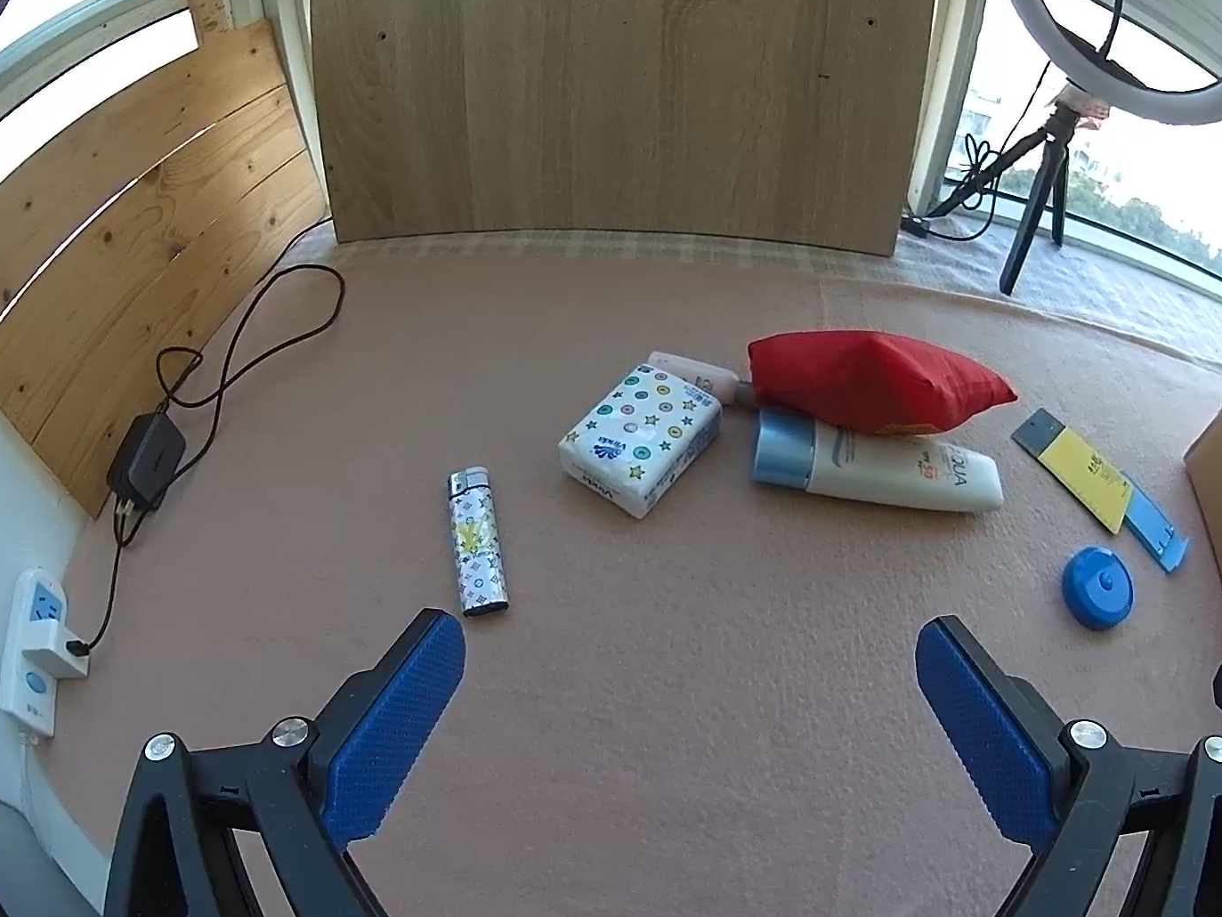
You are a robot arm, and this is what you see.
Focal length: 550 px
Q1. Planning a pinch grasp: is the tissue pack narrower than the 10 cm finger gap? Write 1 for yes and 0 for no.
A1. 1

Q2. Which is closer to the camera if you compare the patterned lighter and the wooden board?
A2. patterned lighter

Q3. distance from camera to the tissue pack? I need it in centimeters. Just the number.
A3. 27.0

Q4. depth from camera for the white sunscreen tube
I need it in centimeters. Just the number.
A4. 26.8

Q5. So how far away from us is the red pouch in this picture? I need it in centimeters. Just the number.
A5. 24.1

